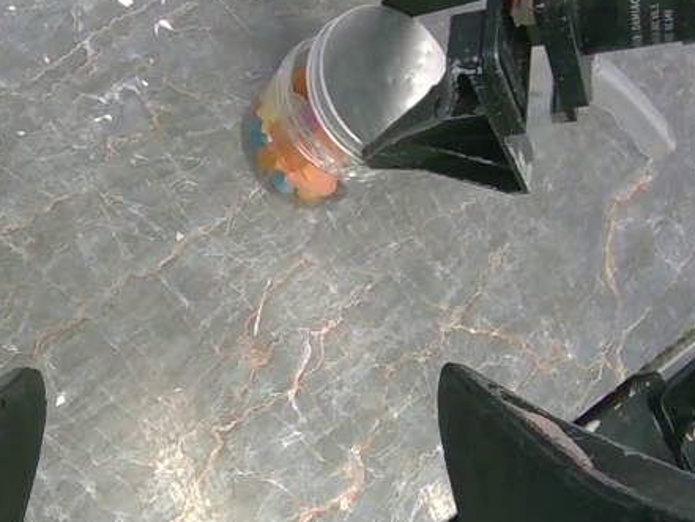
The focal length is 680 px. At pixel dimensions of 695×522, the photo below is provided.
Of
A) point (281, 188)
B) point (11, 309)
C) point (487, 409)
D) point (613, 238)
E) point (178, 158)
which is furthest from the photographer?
point (613, 238)

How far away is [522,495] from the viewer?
10.6 centimetres

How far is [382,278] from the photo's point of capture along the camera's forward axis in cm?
42.1

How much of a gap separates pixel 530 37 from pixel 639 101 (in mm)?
379

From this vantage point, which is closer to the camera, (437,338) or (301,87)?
(301,87)

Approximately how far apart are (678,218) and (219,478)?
44.4 cm

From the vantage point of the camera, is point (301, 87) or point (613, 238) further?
point (613, 238)

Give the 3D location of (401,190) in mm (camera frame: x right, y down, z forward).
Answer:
(32, -45, 449)

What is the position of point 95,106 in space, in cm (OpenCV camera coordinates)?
(-13.5, -8.3, 35.2)

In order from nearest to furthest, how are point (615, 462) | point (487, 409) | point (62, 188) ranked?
point (615, 462), point (487, 409), point (62, 188)

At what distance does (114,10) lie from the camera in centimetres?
37.4

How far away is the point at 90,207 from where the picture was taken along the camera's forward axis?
0.34 meters

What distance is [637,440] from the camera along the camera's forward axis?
0.50 metres

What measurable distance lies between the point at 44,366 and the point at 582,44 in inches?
10.40

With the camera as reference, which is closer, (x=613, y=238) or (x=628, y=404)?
(x=628, y=404)

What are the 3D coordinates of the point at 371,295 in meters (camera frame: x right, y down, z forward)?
(0.013, 0.021, 0.413)

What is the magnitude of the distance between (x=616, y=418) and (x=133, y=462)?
0.34 m

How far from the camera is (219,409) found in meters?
0.34

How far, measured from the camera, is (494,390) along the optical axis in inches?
4.99

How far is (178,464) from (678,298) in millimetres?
421

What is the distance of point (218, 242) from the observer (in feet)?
1.21

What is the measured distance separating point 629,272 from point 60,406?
1.392 ft

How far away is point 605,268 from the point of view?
53.1 cm
